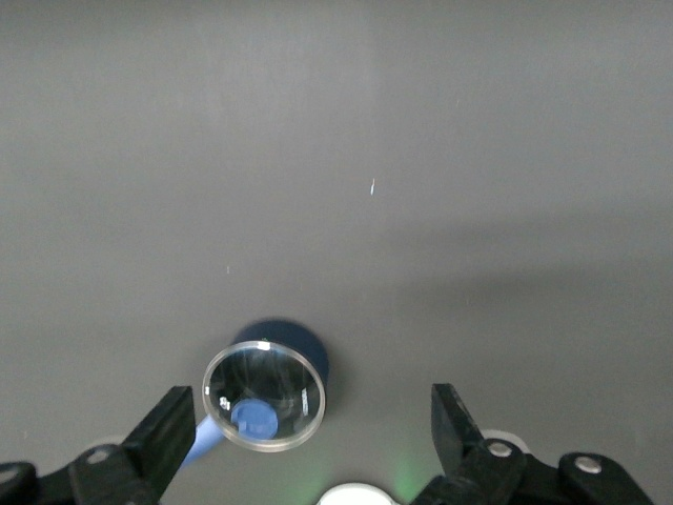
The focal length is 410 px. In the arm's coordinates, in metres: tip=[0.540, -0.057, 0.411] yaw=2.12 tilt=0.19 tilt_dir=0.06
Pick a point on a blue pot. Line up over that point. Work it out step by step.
Blue pot: at (265, 395)
Going straight down, the gripper lands at: (360, 224)
Offset right in the picture ~ -0.124 m
Offset up in the picture ~ -0.216 m
Picture right, in the arm's axes = (cos(yaw), sin(yaw)) = (cos(2.12), sin(2.12)) = (-0.522, 0.853)
Picture up, in the arm's axes = (-sin(yaw), cos(yaw)) = (-0.853, -0.522)
Move = offset right * picture right + offset up * picture up = -0.124 * (-0.522, 0.853) + (-0.216) * (-0.853, -0.522) = (0.249, 0.007) m
Target = tip + move = (0.540, -0.057) + (0.249, 0.007) = (0.789, -0.050) m
Length of the move = sqrt(0.249**2 + 0.007**2) = 0.249 m
Already lined up (within 0.02 m)? 0.249 >= 0.02, so no
